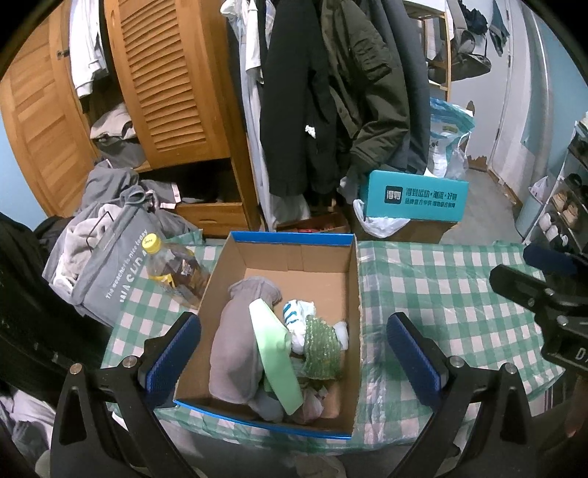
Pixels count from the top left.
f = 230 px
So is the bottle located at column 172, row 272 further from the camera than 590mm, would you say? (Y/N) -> N
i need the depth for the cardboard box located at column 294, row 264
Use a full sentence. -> In this image, the depth of the cardboard box located at column 294, row 264 is roughly 445mm.
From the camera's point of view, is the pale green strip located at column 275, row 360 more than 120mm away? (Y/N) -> Y
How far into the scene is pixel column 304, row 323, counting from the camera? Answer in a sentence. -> The camera's distance to pixel column 304, row 323 comes out to 345mm.
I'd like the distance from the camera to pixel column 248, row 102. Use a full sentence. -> The picture puts pixel column 248, row 102 at a depth of 566mm.
